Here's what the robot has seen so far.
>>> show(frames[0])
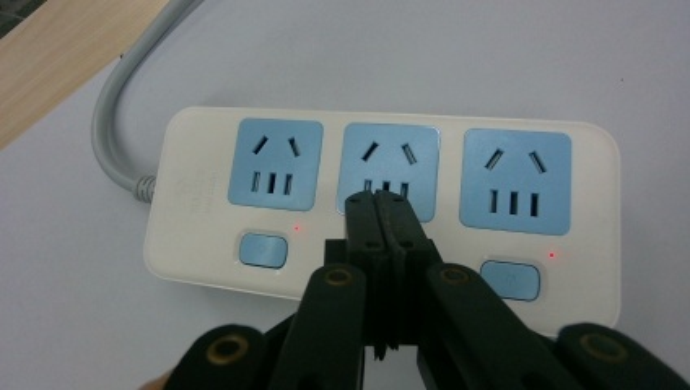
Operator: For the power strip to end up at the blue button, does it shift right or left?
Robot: left
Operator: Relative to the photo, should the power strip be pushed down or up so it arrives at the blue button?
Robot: down
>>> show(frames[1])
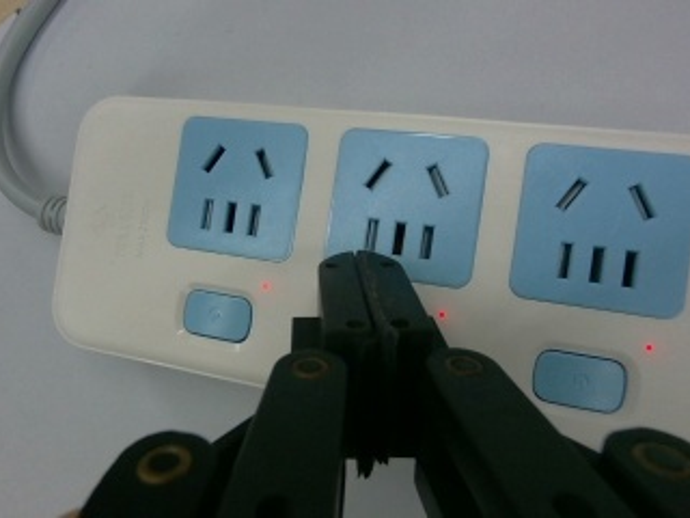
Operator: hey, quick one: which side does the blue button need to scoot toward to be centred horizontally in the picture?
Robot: left
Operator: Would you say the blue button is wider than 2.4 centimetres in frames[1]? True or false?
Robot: False.
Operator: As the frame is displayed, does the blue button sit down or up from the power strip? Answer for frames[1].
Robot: down
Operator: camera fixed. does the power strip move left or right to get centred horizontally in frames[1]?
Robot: left
